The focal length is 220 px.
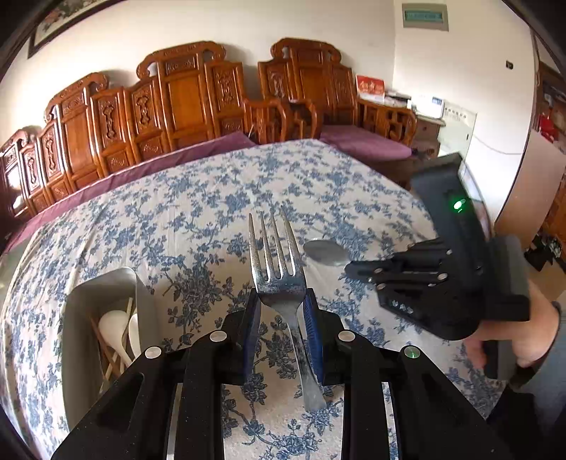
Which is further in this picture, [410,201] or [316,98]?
[316,98]

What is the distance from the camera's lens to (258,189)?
43.4 cm

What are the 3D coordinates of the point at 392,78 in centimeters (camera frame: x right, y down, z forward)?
(96.0, -142.9, 132.8)

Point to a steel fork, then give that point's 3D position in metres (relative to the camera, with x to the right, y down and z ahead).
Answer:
(283,288), at (0.000, 0.026, 0.117)

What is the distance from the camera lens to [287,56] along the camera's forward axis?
100.5 cm

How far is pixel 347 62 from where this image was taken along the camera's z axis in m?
1.153

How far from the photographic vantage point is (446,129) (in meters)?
1.154

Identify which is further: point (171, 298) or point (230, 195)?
point (230, 195)

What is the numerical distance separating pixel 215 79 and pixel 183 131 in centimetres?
36.0

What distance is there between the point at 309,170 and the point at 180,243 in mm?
337

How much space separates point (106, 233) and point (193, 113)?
95.4 cm

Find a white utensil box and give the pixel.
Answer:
(85,318)

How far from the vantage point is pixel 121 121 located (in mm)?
819

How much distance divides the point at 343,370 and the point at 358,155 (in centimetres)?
95.7

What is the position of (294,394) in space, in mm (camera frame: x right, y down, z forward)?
(11, 142, 165)

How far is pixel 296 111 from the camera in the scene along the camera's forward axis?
0.824 meters

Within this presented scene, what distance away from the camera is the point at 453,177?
80mm

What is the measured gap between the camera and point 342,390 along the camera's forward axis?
165 mm

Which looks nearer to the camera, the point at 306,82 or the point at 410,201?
the point at 410,201
